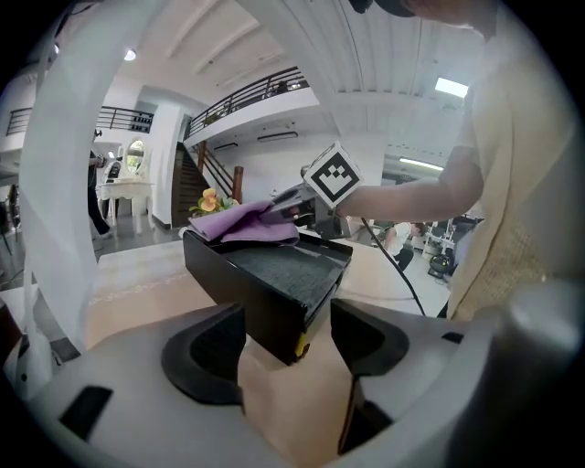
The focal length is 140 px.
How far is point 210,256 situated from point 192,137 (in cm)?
559.5

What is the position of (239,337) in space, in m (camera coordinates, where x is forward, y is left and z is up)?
(0.072, 0.031, -0.065)

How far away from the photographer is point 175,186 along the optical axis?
178.3 centimetres

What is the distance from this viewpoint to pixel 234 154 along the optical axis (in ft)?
12.579

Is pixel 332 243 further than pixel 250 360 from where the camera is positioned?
Yes

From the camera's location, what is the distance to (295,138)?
10.101ft

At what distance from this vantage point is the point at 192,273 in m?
0.208

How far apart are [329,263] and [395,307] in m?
0.154

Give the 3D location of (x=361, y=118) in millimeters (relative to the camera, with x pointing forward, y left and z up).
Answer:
(2012, -1400, 2264)

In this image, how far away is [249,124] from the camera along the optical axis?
8.590ft

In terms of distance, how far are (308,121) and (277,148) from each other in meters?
1.088

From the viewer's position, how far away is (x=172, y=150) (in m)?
1.543

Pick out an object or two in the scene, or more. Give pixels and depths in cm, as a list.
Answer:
- cloth (242, 222): 24.8 cm

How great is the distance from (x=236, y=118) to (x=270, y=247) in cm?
379.5

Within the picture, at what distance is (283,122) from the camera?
2745 millimetres

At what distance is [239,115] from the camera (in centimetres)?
249.8

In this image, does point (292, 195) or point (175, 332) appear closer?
point (175, 332)

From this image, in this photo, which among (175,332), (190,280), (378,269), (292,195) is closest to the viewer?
(175,332)
